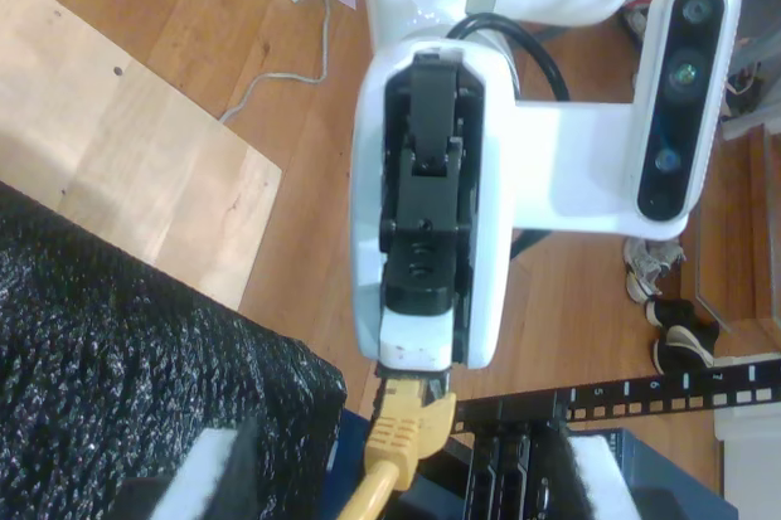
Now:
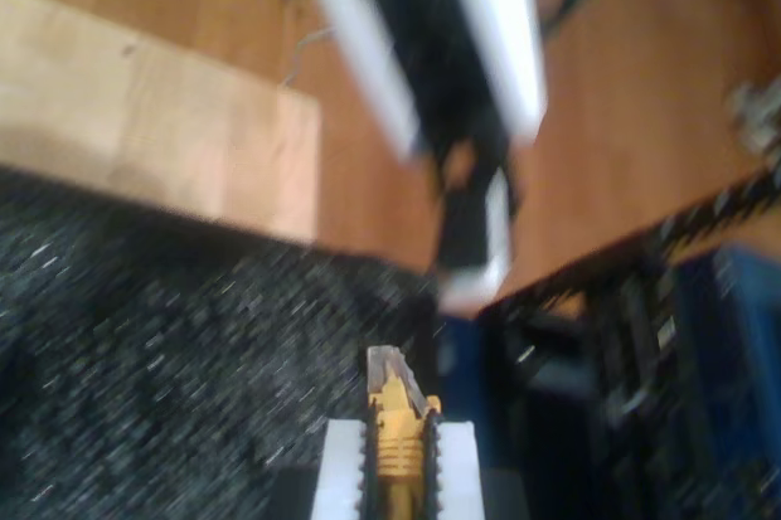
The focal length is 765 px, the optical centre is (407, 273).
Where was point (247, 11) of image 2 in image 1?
[217, 30]
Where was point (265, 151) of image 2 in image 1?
[219, 205]
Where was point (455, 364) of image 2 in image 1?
[341, 461]
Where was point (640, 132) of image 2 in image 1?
[543, 253]
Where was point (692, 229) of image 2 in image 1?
[591, 405]
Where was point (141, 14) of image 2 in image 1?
out of view
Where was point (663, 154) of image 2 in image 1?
[557, 279]
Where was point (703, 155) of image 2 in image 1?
[591, 290]
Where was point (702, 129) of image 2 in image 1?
[596, 266]
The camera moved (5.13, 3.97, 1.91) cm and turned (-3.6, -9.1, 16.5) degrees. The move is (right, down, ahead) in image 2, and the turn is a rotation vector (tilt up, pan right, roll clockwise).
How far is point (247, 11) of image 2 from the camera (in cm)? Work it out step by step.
In image 1: (217, 30)
Lens distortion: small
With the camera's turn undone = (217, 30) rotated by (3.6, 9.1, -16.5) degrees = (272, 32)
Shift in x = 272 - 247 = 25 px
Pixels from centre = 272 - 407 = -135 px
Depth = (focal length * move right - pixels from centre * move ahead) / shift = (765 * 5.13 - (-135) * 1.91) / 25 = (3924.45 - (-257.85)) / 25 = 4182.3 / 25 = 167.3 cm
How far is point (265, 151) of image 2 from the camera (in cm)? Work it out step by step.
In image 1: (219, 205)
Lens distortion: small
With the camera's turn undone = (219, 205) rotated by (3.6, 9.1, -16.5) degrees = (324, 197)
Shift in x = 324 - 265 = 59 px
Pixels from centre = 324 - 407 = -83 px
Depth = (focal length * move right - pixels from centre * move ahead) / shift = (765 * 5.13 - (-83) * 1.91) / 59 = (3924.45 - (-158.53)) / 59 = 4082.98 / 59 = 69.2 cm
